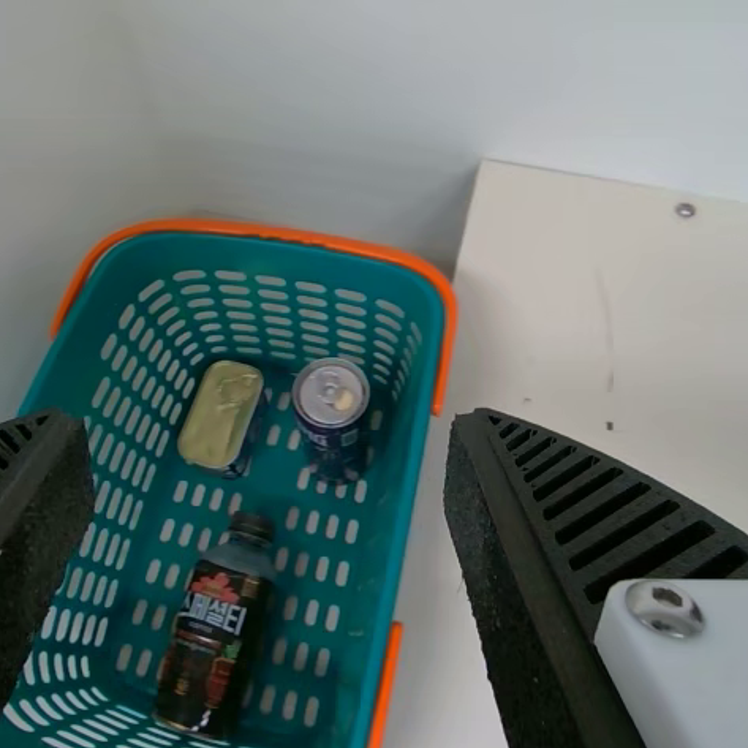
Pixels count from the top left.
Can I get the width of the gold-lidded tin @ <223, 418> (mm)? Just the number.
63
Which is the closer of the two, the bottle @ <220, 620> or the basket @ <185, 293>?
bottle
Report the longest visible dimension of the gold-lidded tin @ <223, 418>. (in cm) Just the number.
10.2
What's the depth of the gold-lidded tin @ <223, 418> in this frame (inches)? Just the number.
21.8
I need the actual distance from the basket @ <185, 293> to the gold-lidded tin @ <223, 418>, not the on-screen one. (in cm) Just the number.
11.5
